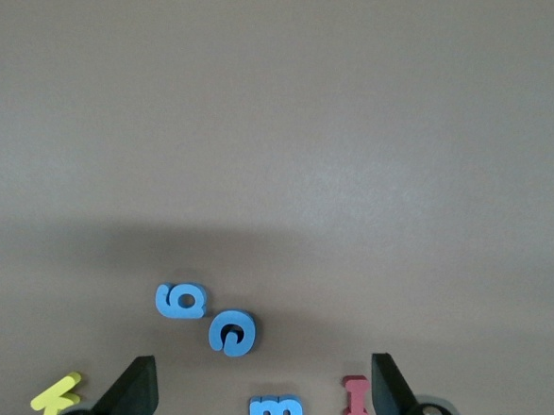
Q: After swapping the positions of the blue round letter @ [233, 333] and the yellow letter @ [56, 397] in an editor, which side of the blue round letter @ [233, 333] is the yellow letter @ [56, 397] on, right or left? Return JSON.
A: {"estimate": "right"}
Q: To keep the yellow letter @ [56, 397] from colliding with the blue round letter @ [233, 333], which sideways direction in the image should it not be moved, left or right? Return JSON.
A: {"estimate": "right"}
